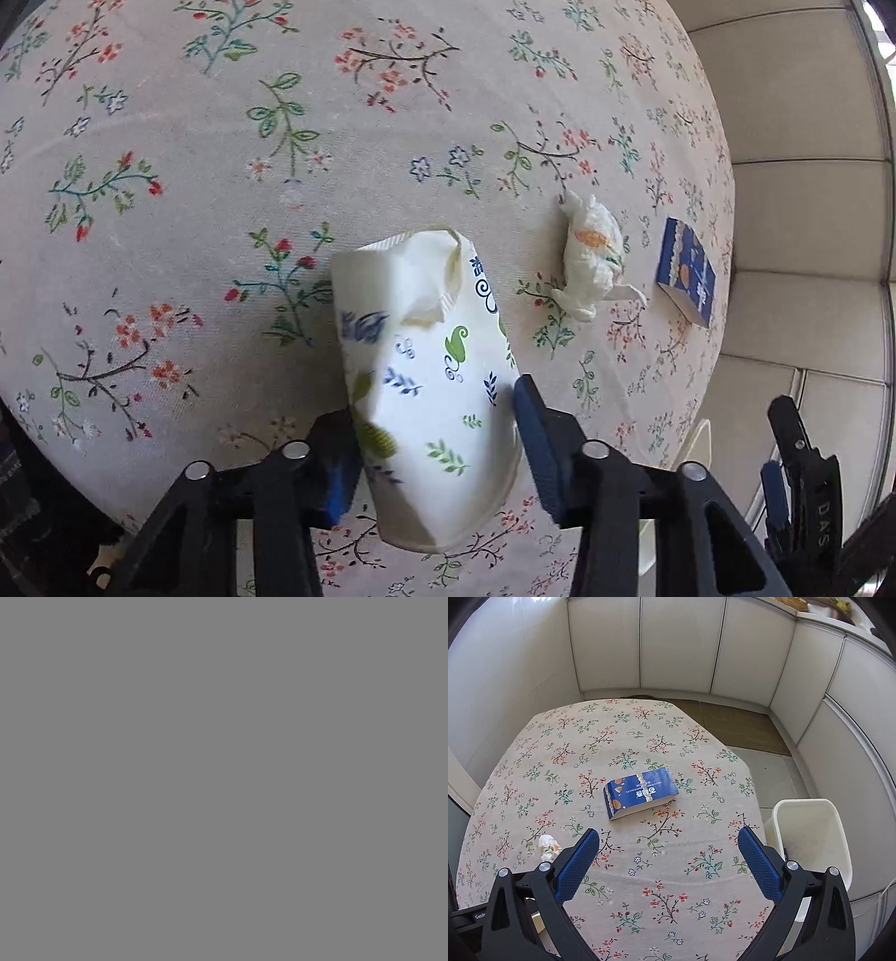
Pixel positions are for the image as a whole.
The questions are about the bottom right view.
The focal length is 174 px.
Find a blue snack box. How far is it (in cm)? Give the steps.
Pixel: (641, 789)
Endpoints: (605, 802), (672, 781)
Size in pixels = √((672 − 605)² + (802 − 781)²) = 70 px
True size ≈ 10.6 cm
Distance = focal length × true size ÷ size in pixels = 174 × 10.6 ÷ 70 = 26.3 cm
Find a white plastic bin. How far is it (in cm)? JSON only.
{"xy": [803, 800], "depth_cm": 26.4}
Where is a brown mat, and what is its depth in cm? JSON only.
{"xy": [742, 725], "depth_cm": 85.2}
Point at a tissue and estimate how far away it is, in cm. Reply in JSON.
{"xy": [549, 844], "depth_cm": 17.9}
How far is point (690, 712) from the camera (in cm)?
88.6
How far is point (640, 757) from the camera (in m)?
0.309
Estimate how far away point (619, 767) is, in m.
0.294
